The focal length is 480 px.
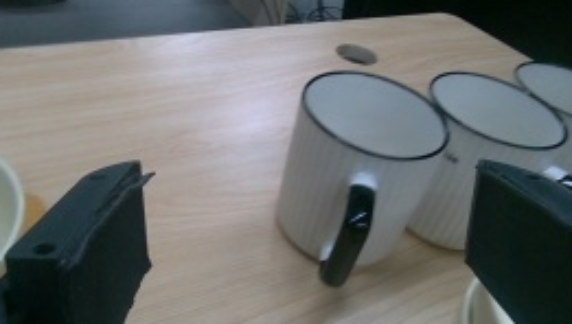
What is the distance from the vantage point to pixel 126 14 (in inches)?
72.01

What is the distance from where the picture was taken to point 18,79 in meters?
0.393

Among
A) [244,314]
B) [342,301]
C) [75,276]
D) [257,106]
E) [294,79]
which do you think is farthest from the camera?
[294,79]

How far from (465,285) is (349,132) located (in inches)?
4.92

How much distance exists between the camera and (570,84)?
1.252 feet

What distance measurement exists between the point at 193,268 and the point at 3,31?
5.412ft

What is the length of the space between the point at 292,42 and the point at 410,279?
327 mm

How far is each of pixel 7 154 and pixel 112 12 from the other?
1675 millimetres

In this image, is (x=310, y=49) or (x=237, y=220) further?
(x=310, y=49)

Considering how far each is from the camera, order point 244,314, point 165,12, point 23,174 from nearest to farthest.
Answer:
point 244,314 → point 23,174 → point 165,12

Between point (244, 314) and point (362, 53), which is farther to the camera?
point (362, 53)

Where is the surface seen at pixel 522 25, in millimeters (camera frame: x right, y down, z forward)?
(682, -396, 1411)

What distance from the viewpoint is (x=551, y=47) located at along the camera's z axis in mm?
1346

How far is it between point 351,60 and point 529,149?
0.297m

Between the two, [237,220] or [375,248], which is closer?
[375,248]

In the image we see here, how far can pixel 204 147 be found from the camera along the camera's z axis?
1.217 feet

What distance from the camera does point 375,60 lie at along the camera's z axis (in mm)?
554

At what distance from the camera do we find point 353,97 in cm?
31.2

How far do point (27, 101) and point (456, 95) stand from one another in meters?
0.329

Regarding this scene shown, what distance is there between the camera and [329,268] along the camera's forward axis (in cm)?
24.4

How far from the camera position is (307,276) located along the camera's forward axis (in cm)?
29.5

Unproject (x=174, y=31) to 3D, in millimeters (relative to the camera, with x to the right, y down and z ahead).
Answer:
(-428, -497, 1792)

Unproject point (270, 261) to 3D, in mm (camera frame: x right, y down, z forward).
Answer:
(-10, 62, 298)
